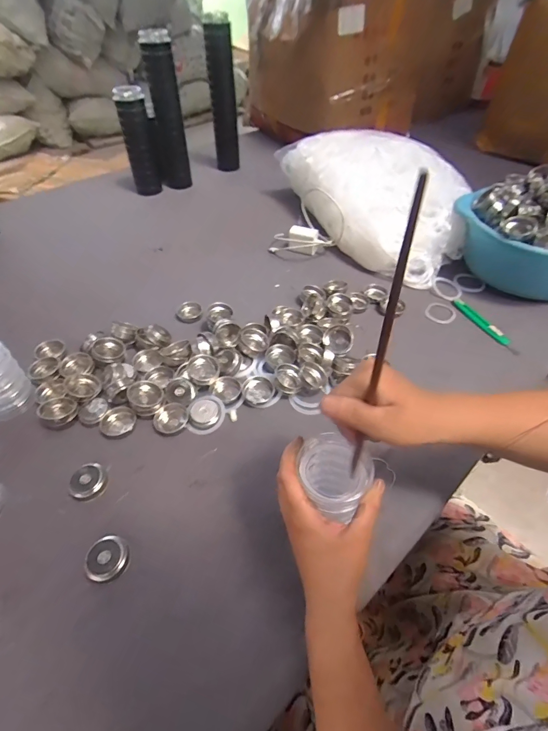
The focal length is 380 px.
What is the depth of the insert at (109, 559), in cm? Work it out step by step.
Endpoints: (106, 535), (106, 583)
Physical span ≈ 5.0 cm
Span in pixels = 583 − 535 = 48 px
Distance = focal length × physical span ÷ span in pixels = 380 × 5.0 ÷ 48 = 39.6 cm
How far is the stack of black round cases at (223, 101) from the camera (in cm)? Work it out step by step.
Endpoints: (215, 15), (231, 171)
Physical span ≈ 42.2 cm
Span in pixels = √((231 − 215)² + (171 − 15)²) = 157 px
Distance = focal length × physical span ÷ span in pixels = 380 × 42.2 ÷ 157 = 102.1 cm
